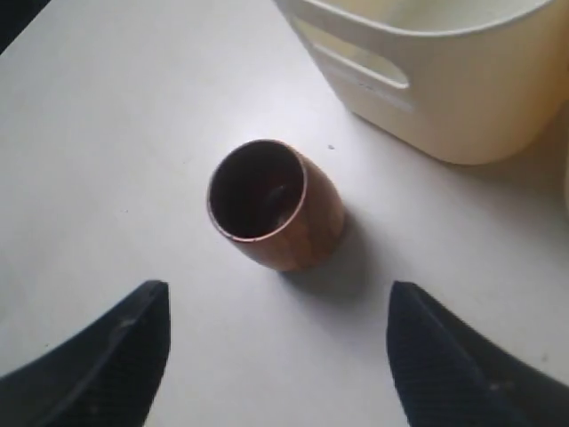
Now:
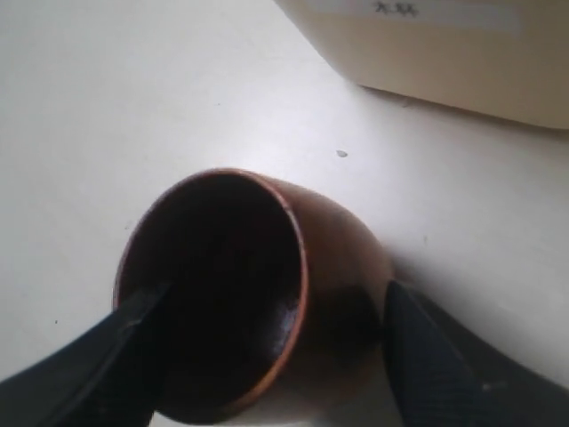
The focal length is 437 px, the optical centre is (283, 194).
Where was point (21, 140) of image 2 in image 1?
[109, 83]
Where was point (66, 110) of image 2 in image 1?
[148, 70]
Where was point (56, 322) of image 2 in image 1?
[125, 212]
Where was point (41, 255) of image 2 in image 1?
[118, 168]
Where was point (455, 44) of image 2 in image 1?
[391, 109]
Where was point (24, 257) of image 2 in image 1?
[104, 166]
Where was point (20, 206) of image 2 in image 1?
[104, 131]
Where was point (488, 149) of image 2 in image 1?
[408, 163]
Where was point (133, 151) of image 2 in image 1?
[196, 113]
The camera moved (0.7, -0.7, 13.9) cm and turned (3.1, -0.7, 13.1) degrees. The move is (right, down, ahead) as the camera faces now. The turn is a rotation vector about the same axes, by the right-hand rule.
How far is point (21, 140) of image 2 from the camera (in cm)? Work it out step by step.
In image 1: (109, 83)
Lens distortion: small
With the camera's turn undone = (109, 83) rotated by (-3.1, 0.7, -13.1) degrees = (99, 149)
Disparity in x = 99 − 21 = 78 px
Pixels from centre = 99 − 283 = -184 px
Depth = (focal length × move right − pixels from centre × move ahead) / disparity = (437 × 0.7 − (-184) × 13.9) / 78 = (305.9 − (-2557.6)) / 78 = 2863.5 / 78 = 36.7 cm
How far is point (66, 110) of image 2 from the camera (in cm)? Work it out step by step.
In image 1: (148, 70)
Lens distortion: small
With the camera's turn undone = (148, 70) rotated by (-3.1, 0.7, -13.1) degrees = (134, 128)
Disparity in x = 134 − 66 = 68 px
Pixels from centre = 134 − 283 = -149 px
Depth = (focal length × move right − pixels from centre × move ahead) / disparity = (437 × 0.7 − (-149) × 13.9) / 68 = (305.9 − (-2071.1)) / 68 = 2377 / 68 = 35.0 cm
